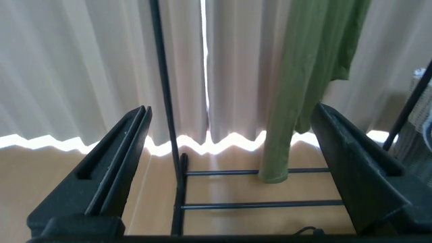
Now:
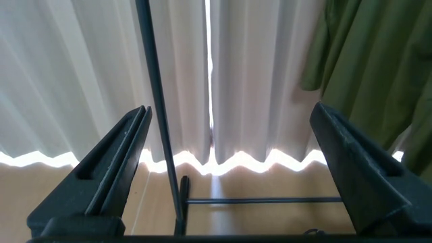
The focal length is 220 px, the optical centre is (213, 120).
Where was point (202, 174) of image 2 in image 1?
[200, 153]
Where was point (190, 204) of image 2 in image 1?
[188, 176]
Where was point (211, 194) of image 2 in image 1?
[208, 167]
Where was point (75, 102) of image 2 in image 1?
[85, 88]
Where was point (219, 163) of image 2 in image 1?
[214, 142]
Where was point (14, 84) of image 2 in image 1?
[31, 72]
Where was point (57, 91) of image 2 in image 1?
[69, 78]
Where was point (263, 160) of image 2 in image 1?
[254, 140]
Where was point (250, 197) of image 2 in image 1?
[242, 171]
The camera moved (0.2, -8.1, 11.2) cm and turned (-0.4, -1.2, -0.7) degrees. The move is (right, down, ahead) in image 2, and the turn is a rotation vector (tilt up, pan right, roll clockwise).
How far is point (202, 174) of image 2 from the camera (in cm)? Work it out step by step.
Same point in image 1: (200, 153)
Lens distortion: small
Without the rotation = (200, 153) rotated by (0.4, 1.2, 0.7) degrees = (204, 151)
Shift in y = 151 − 174 = -23 px
Pixels from centre = 151 − 120 = 31 px
Depth = (focal length × move down − pixels from centre × move ahead) / shift = (220 × (-8.1) − 31 × 11.2) / (-23) = (-1782 − 347.2) / (-23) = -2129.2 / (-23) = 92.6 cm
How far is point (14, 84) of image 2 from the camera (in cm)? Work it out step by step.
Same point in image 1: (31, 72)
Lens distortion: small
Without the rotation = (31, 72) rotated by (0.4, 1.2, 0.7) degrees = (39, 69)
Shift in x = 39 − 14 = 25 px
Pixels from centre = 39 − 213 = -174 px
Depth = (focal length × move right − pixels from centre × move ahead) / shift = (220 × 0.2 − (-174) × 11.2) / 25 = (44 − (-1948.8)) / 25 = 1992.8 / 25 = 79.7 cm
